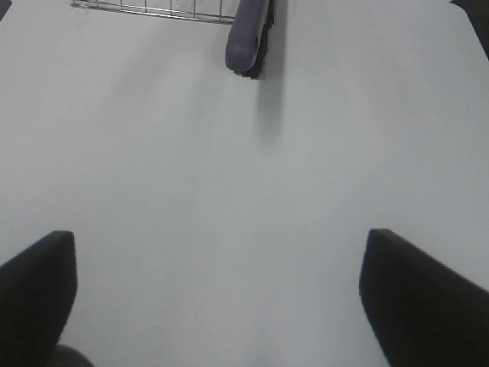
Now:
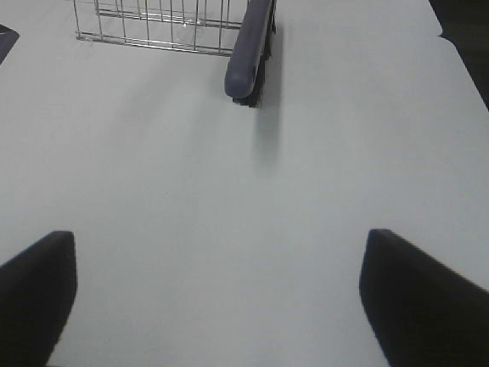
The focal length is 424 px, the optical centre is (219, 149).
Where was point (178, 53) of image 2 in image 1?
[177, 21]
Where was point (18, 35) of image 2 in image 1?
[10, 2]
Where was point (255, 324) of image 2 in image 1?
[256, 302]
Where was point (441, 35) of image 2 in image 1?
[452, 1]
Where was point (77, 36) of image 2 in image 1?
[72, 3]
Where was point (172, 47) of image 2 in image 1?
[171, 14]
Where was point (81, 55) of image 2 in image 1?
[76, 24]
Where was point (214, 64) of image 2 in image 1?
[214, 32]
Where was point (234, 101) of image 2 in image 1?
[236, 73]
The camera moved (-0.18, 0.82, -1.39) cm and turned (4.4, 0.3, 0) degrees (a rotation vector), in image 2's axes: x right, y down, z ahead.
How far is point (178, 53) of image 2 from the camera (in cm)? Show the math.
In image 1: (177, 21)
Lens distortion: small
With the camera's turn undone = (177, 21) rotated by (-4.4, -0.3, 0) degrees = (176, 56)
Disparity in y = 56 - 53 = 3 px, too small to triangulate
Depth by eye ≈ 64.9 cm
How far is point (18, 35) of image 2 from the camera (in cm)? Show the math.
In image 1: (10, 2)
Lens distortion: small
With the camera's turn undone = (10, 2) rotated by (-4.4, -0.3, 0) degrees = (12, 37)
Disparity in x = 12 - 18 = -6 px, too small to triangulate
Depth by eye ≈ 66.6 cm
